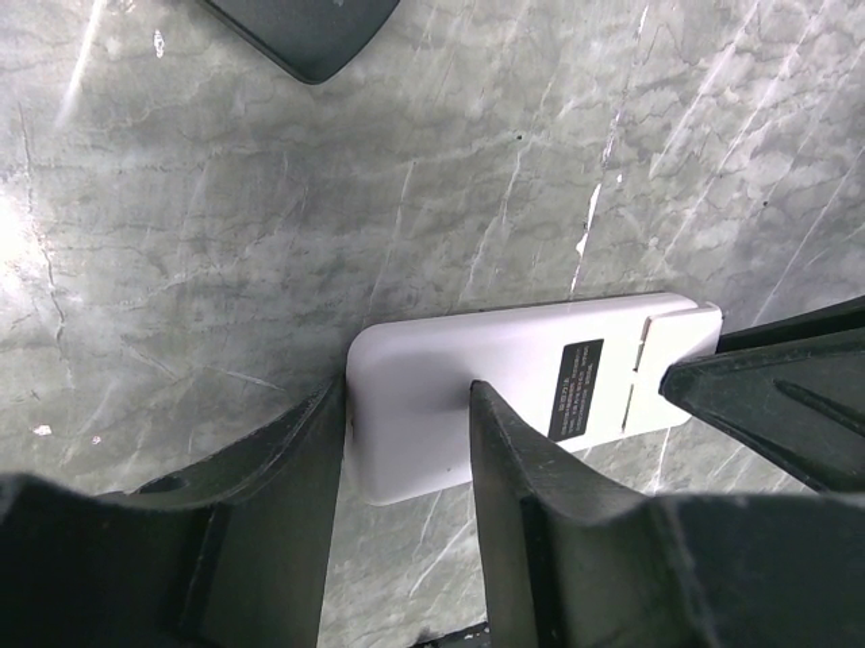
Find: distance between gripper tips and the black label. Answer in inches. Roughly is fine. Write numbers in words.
two inches

